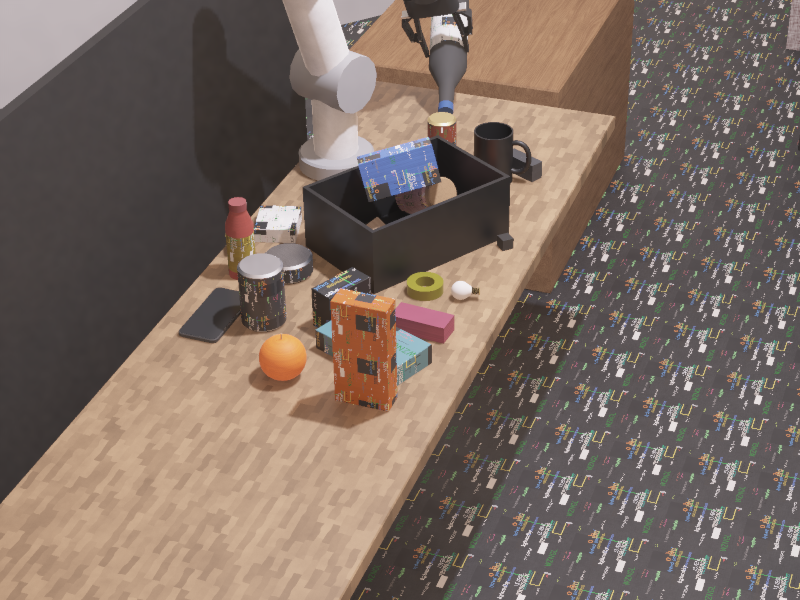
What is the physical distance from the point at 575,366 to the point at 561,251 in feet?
1.260

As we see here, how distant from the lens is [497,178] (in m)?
2.875

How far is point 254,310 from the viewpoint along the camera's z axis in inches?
104.46

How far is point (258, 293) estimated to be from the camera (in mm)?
2634

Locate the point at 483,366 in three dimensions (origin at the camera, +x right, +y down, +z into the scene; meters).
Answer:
(0.188, 0.150, 3.710)

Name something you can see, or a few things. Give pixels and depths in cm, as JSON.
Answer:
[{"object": "block", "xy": [424, 322], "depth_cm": 264.3}, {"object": "bulb", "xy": [463, 290], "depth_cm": 273.0}]

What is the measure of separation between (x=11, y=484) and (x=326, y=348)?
1.836 feet

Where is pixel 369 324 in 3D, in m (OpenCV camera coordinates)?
(-0.045, 0.036, 2.418)

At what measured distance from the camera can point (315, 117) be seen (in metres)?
3.066

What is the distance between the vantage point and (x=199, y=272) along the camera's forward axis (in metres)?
3.203

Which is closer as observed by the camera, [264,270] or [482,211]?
[264,270]

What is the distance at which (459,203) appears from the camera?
280.3 centimetres

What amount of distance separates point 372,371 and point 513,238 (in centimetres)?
52.0

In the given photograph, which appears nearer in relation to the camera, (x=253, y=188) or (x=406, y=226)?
(x=406, y=226)

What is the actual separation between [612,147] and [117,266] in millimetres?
1838

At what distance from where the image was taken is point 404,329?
104.89 inches

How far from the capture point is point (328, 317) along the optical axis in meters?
2.650

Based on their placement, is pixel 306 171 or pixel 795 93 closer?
pixel 306 171
